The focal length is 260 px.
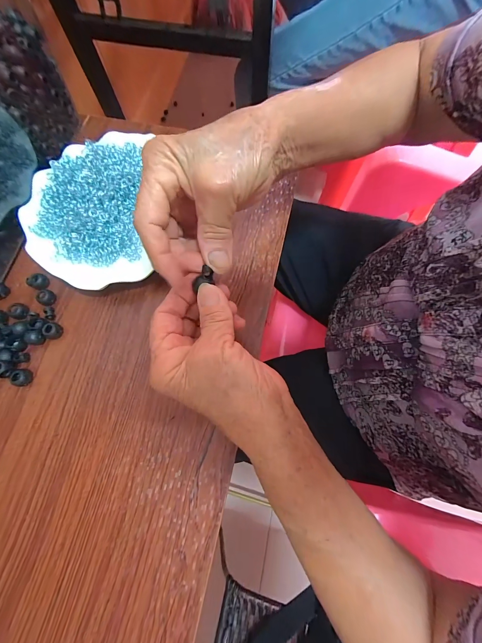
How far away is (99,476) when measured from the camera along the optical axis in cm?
22.0

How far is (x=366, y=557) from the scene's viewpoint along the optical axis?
16.3 cm

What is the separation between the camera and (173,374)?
15.4 centimetres

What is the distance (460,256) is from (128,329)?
28.8 centimetres

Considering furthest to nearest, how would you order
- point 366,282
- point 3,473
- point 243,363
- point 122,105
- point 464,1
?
point 122,105, point 464,1, point 366,282, point 3,473, point 243,363

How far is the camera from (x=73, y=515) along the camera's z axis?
21.4 cm

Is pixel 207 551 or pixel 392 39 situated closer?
pixel 207 551

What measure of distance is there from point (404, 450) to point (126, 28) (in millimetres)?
761

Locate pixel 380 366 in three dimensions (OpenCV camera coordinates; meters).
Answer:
(0.144, 0.047, 0.269)

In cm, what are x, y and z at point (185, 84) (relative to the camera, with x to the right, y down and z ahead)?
(-22.1, -94.4, 104.3)

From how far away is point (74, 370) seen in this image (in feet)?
0.81

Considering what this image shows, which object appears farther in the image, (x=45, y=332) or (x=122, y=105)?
(x=122, y=105)

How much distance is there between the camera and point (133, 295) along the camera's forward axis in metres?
0.27

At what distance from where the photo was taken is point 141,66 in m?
0.91

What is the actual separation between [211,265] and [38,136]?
10.76 inches

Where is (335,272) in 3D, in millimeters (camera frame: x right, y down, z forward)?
(146, -76, 406)

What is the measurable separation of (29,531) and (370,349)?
1.145ft

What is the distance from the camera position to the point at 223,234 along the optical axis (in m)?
0.18

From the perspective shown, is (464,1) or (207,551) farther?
(464,1)

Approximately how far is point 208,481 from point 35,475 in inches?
5.78

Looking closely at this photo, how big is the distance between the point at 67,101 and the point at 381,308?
0.43 meters

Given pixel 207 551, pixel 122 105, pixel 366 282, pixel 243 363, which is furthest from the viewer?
pixel 122 105

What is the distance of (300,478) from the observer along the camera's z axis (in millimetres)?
151
